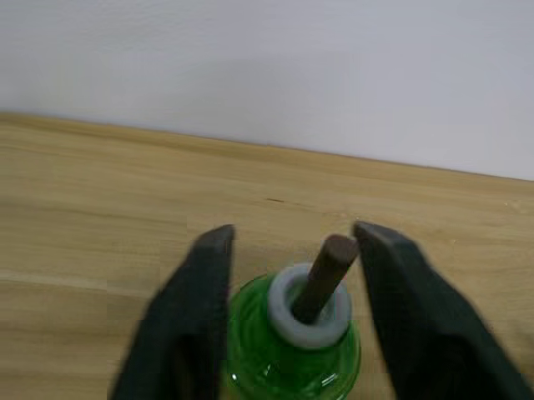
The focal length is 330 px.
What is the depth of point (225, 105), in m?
0.255
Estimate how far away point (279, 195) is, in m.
0.223
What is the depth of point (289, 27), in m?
0.226
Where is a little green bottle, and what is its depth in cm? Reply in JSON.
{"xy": [293, 349], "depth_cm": 8.0}
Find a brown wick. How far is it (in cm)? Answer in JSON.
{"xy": [323, 275], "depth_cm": 8.4}
